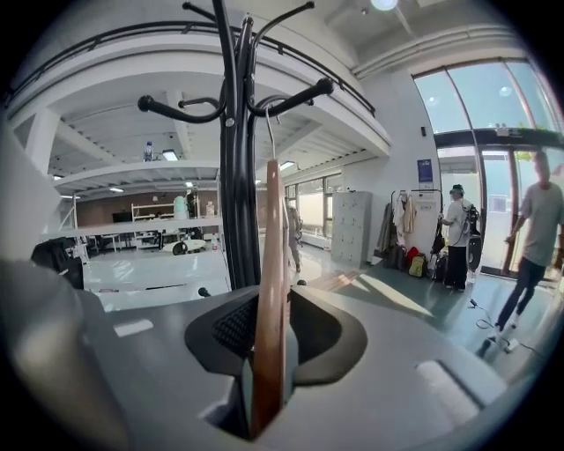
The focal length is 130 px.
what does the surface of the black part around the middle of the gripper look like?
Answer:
it has a fine mesh or grid-like texture on part of it.
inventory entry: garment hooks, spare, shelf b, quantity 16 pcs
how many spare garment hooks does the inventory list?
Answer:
the inventory lists 16 pcs of spare garment hooks.
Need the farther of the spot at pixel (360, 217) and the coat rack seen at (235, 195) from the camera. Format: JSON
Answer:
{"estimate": "spot at pixel (360, 217)"}
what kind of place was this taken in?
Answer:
it's a big, bright indoor space with an upper level and tall windows.
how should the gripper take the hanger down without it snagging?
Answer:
grip the wood, lift the hook clear
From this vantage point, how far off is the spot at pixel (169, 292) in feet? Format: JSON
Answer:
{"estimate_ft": 3.6}
